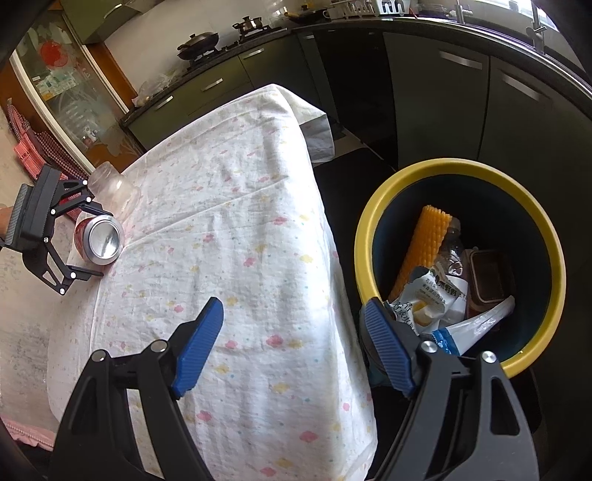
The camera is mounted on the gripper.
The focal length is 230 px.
**Question:** What is the depth value of the surface at (396, 285)?
(A) 244 mm
(B) 132 mm
**Answer:** A

**Question:** What's the z-distance of the surface at (128, 113) from the camera?
(A) 2008 mm
(B) 618 mm
(C) 343 mm
(D) 1114 mm
**Answer:** D

**Question:** Depth estimate for the surface at (187, 107), please.
(A) 4877 mm
(B) 9972 mm
(C) 2385 mm
(D) 1167 mm
**Answer:** D

**Question:** Estimate how far from the lens the surface at (150, 322) is.
(A) 313 mm
(B) 601 mm
(C) 85 mm
(D) 163 mm
**Answer:** D

**Question:** what is distance of the surface at (366, 427) to the camera
(A) 393 mm
(B) 218 mm
(C) 121 mm
**Answer:** C

**Question:** How much distance separates the camera from the surface at (285, 79)?
(A) 1211 mm
(B) 748 mm
(C) 462 mm
**Answer:** A

**Question:** Taking depth into account, what's the distance between the surface at (226, 71) and the surface at (187, 107)?
(A) 494 mm
(B) 346 mm
**Answer:** B

